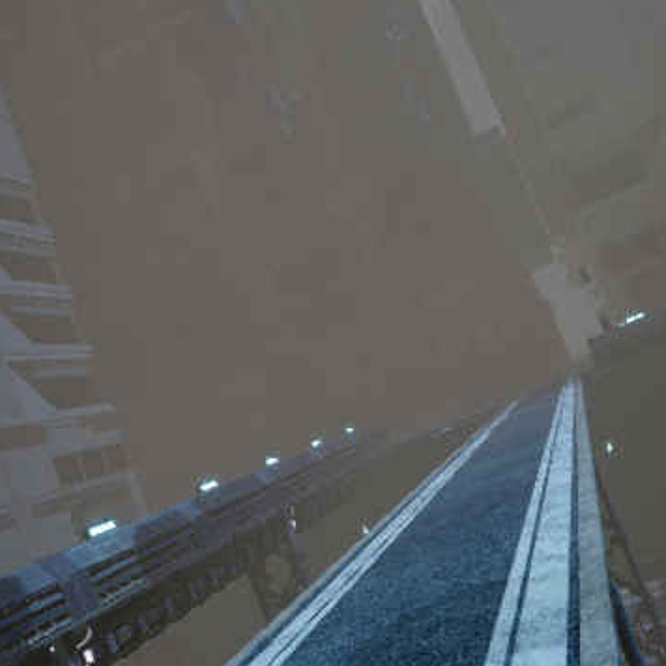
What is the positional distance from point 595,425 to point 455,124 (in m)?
32.1

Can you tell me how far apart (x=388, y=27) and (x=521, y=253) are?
24.7 m

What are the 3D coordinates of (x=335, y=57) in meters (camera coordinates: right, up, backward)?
(0.74, 24.96, -55.81)

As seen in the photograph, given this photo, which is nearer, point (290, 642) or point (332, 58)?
point (290, 642)

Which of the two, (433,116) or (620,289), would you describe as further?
(433,116)

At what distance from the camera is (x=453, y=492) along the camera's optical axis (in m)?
13.4

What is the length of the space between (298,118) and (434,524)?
56493 millimetres

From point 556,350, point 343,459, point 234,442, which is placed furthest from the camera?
point 234,442

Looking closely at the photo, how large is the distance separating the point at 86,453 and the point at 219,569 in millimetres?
34866

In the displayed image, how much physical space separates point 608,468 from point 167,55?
2372 inches

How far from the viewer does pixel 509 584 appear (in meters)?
6.31

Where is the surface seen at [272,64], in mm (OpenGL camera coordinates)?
(-5457, 26562, -61985)

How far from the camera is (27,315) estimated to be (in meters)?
56.7

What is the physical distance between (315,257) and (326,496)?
27437 millimetres

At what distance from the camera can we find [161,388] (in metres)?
66.7

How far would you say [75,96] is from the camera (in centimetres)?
7208

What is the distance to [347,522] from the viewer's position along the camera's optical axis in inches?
1685

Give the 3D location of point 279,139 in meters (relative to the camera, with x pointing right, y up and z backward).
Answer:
(-4.50, 18.14, -58.44)

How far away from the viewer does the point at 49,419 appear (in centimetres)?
5270

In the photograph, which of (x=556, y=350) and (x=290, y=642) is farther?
(x=556, y=350)

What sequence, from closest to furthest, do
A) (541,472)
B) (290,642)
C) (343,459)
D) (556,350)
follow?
(290,642) < (541,472) < (343,459) < (556,350)

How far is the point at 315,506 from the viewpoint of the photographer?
33284 millimetres

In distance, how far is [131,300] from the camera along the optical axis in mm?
68251
